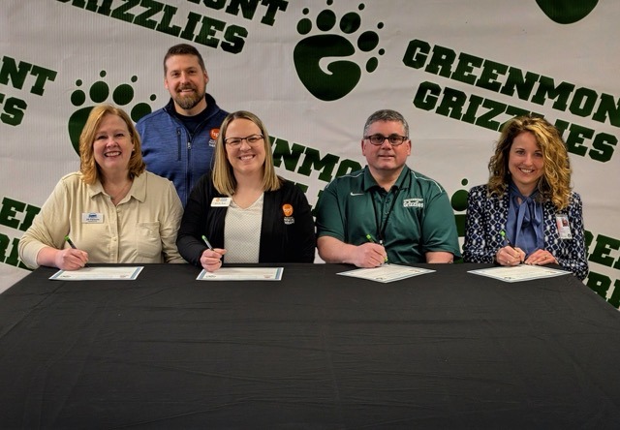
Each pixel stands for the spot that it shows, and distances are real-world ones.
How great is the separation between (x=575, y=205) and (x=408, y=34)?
147 centimetres

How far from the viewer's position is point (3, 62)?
340 centimetres

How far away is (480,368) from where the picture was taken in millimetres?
1173

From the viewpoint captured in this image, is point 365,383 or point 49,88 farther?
point 49,88

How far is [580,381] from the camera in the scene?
3.64 ft

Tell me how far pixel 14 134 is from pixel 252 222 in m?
1.88

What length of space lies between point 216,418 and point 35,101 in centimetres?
296

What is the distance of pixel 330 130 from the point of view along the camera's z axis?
11.3 feet

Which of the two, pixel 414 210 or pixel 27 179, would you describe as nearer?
pixel 414 210

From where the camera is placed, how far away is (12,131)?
3424 mm

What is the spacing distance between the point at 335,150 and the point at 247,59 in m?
0.69

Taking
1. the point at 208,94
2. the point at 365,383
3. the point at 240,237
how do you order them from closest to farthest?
the point at 365,383 → the point at 240,237 → the point at 208,94

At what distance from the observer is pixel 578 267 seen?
88.9 inches

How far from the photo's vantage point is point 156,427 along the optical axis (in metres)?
0.94

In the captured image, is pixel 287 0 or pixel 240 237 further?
pixel 287 0

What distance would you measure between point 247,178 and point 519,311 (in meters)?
1.15

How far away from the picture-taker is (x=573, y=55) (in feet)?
11.1

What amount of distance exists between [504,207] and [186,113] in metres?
1.51

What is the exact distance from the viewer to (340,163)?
348 centimetres

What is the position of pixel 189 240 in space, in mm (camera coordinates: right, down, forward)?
(-426, 91, 2211)

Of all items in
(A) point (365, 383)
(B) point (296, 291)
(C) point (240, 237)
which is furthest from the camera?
(C) point (240, 237)

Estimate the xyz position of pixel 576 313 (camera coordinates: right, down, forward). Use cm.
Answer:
(66, 24, 155)

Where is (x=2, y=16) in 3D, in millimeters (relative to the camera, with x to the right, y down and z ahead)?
(-1659, -1069, 3375)
